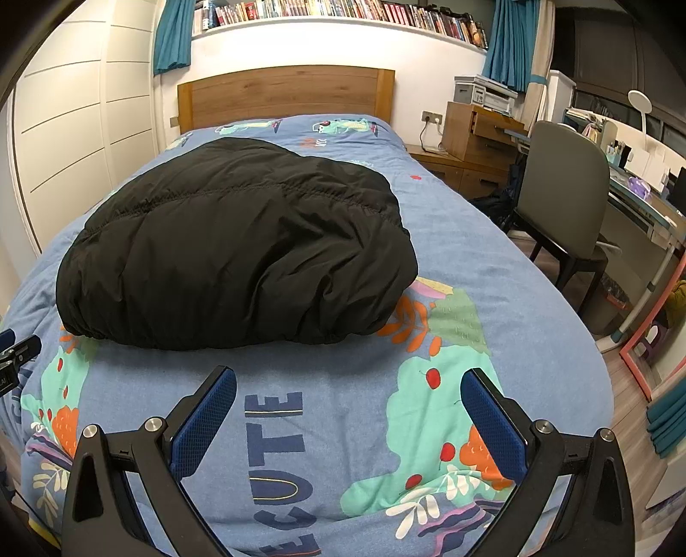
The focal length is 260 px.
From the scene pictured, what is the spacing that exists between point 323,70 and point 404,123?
2.403 ft

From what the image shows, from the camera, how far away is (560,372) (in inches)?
10.35

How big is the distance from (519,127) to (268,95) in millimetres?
1782

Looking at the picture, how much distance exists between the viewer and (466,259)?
0.430 meters

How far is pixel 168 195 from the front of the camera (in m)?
0.230

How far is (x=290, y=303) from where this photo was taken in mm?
218

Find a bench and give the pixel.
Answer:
(643, 210)

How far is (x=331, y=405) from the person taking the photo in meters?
0.239

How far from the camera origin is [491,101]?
130.7cm

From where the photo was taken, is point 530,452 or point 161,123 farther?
point 161,123

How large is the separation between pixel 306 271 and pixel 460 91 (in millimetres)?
2075

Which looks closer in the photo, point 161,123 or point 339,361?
point 339,361

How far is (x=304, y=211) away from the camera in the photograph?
23.6 cm

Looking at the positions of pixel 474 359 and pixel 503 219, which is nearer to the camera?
pixel 474 359

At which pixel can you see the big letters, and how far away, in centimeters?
(274, 481), 18.2 centimeters

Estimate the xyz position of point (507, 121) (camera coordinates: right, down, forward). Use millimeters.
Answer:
(1099, -1182, 1291)

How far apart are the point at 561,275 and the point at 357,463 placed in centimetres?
98.5

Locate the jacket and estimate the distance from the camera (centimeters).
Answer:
[240,253], 20.9 centimeters

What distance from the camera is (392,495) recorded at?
18.4cm

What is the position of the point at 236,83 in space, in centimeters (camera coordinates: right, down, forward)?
(-77.7, -144.1, 127.5)

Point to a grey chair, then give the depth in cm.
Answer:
(562,188), 65.1 cm
